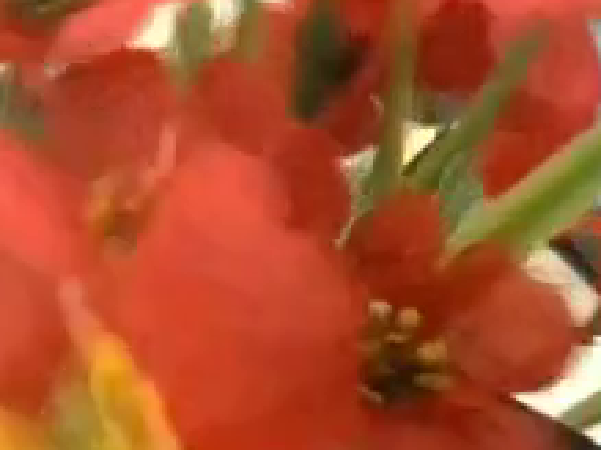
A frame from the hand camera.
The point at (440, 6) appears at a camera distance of 10.3 centimetres.
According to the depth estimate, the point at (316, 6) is 10.2 centimetres from the camera.
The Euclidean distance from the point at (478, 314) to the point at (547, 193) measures 1.7 centimetres.
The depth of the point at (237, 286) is 7.6 centimetres.
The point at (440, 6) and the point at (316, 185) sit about 2.8 centimetres from each other.
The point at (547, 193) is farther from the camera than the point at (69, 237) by 2.9 centimetres.
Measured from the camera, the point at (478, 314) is 9.7 centimetres away.
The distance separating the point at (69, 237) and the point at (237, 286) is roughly 1.5 centimetres.
